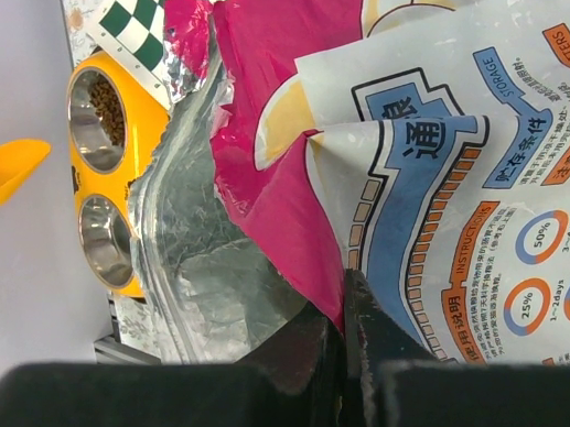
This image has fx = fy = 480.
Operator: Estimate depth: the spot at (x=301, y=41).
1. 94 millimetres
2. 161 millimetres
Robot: 2
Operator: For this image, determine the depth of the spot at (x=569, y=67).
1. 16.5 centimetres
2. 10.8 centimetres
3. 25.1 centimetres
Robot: 1
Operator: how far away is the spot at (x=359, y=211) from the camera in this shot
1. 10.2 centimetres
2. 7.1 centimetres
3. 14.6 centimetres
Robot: 3
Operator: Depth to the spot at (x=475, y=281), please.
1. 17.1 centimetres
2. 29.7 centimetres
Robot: 1
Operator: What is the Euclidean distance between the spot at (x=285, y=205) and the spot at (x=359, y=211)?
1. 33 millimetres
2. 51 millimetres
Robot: 1
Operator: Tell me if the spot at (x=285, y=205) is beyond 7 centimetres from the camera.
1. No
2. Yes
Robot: 2
